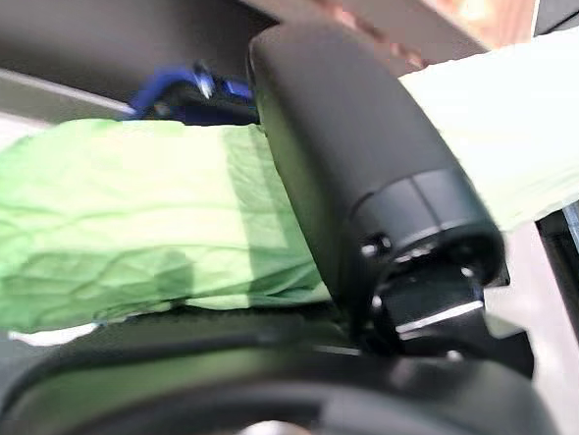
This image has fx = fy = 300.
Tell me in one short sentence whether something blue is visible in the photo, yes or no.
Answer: Yes, there is something blue behind the wrinkled material.
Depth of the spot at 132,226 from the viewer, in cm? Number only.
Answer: 7.8
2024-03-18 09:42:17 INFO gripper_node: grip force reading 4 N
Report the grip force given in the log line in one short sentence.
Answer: The grip force in the log line is 4 N.
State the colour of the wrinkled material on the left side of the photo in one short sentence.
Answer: The wrinkled material on the left is light green.
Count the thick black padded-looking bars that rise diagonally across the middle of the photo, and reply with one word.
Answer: One
